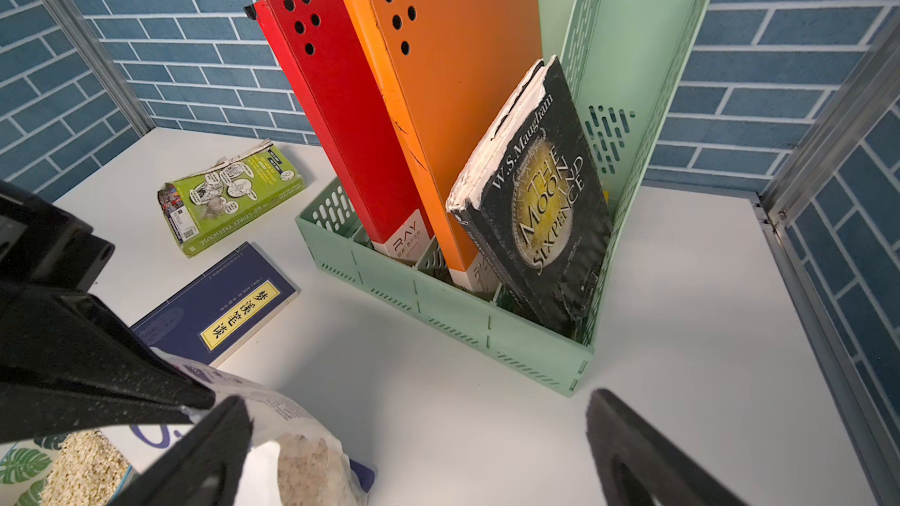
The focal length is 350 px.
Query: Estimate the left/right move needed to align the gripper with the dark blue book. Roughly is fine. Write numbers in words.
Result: Ten inches to the left
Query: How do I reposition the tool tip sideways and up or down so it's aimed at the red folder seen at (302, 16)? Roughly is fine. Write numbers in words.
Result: Three inches to the left, four inches up
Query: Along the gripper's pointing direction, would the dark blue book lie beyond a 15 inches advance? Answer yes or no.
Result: No
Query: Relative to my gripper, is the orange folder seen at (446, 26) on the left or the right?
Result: Right
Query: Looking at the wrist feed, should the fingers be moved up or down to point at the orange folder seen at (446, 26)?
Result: Up
